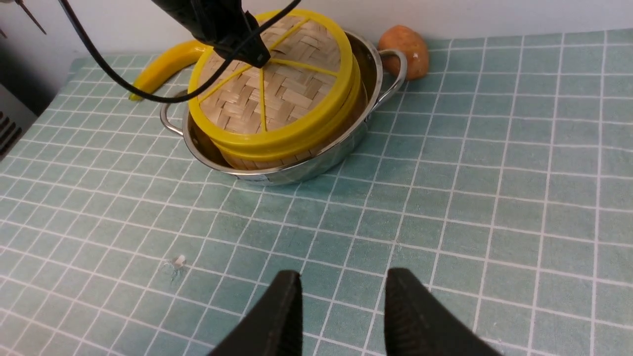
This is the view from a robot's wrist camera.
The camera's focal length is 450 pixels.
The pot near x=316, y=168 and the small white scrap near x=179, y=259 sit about 8.6 in from each other.
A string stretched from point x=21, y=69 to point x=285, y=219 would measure 36.1 in.
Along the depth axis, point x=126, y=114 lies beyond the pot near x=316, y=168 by 11.0 in.
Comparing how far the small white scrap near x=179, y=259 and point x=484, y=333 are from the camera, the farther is the small white scrap near x=179, y=259.
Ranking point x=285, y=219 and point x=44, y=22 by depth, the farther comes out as point x=44, y=22.
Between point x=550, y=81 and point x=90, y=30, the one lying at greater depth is point x=90, y=30.
